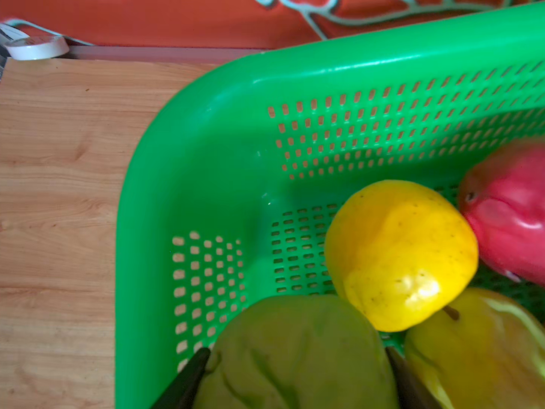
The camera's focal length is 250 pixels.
Operator: Tap the yellow fruit at (401, 254) on its left side, camera view. Does the yellow fruit at (401, 254) end up farther or closer, relative to the green pear at (490, 371)?
a: closer
b: farther
Robot: a
Operator: Would pushing the green pear-like fruit at (295, 390) toward the green pear at (490, 371) send it rightward in this image?
a: no
b: yes
Robot: b
Operator: Reading the image from its top edge downward, does the green pear-like fruit at (295, 390) come after the yellow fruit at (401, 254)?
a: no
b: yes
Robot: b
Operator: If we cropped this photo down to only its right half, would the yellow fruit at (401, 254) still be in it?
a: yes
b: no
Robot: a
Operator: Suppose the lens is sharp at the distance of the yellow fruit at (401, 254). Is the green pear-like fruit at (295, 390) blurry from being behind the focus or in front of the focus?
a: behind the focus
b: in front of the focus
Robot: b
